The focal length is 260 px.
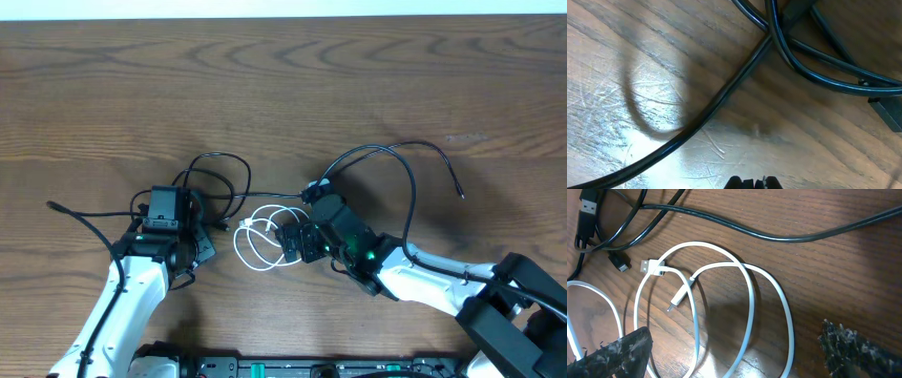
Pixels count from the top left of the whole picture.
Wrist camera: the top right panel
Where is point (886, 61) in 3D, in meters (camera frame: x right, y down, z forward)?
(0.069, -0.015, 0.113)

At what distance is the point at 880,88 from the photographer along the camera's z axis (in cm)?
9.7

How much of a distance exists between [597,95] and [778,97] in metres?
0.077

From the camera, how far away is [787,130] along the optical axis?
119 mm

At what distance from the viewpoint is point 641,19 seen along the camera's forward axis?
4.20 inches

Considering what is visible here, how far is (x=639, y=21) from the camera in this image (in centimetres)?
10.7

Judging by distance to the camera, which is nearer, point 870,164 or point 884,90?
point 884,90

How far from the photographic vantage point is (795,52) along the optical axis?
0.364 ft

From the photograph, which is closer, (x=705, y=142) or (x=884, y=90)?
(x=884, y=90)

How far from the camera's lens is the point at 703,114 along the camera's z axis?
0.373 feet

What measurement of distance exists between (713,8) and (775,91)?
0.043 meters

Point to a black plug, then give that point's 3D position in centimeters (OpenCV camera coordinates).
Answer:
(891, 116), at (7.2, 1.0, 11.3)

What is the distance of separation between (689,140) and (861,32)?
9.1 cm

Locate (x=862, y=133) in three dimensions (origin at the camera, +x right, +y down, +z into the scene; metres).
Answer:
(0.062, 0.019, 0.121)

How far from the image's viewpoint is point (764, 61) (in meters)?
0.112

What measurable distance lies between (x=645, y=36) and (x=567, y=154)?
6.3 centimetres

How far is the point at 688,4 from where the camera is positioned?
0.106 m
